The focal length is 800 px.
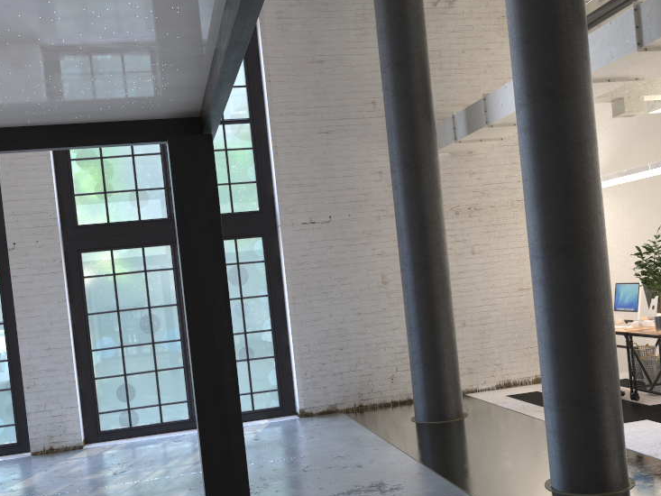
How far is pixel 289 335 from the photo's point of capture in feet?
31.6

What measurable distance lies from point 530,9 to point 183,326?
5665 mm

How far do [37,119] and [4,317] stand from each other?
688 centimetres

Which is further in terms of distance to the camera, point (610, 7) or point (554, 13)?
point (610, 7)

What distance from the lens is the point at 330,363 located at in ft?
31.2

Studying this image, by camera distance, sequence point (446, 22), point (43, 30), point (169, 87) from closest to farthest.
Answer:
point (43, 30) < point (169, 87) < point (446, 22)

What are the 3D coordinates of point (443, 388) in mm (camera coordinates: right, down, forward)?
(1183, 1471, 8304)

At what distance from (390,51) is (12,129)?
20.0 ft

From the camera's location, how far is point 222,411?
9.32 ft

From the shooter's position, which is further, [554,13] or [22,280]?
[22,280]

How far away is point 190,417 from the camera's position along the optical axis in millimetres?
9417

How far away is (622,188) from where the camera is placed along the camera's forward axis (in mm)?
10454

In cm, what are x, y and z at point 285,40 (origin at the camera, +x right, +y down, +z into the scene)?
(-53, -244, 961)

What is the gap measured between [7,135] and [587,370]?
12.9 ft

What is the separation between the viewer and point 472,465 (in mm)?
6356

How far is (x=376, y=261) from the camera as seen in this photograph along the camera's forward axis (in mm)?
9702

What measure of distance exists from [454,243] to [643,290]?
8.84ft

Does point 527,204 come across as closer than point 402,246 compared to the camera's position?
Yes

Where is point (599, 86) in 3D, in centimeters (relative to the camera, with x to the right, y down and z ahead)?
(226, -136, 679)

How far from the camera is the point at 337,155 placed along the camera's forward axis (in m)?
9.67

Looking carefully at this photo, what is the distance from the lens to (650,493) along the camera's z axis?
516 centimetres

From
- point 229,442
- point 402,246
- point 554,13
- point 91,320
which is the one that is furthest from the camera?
point 91,320

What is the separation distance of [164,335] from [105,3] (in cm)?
796
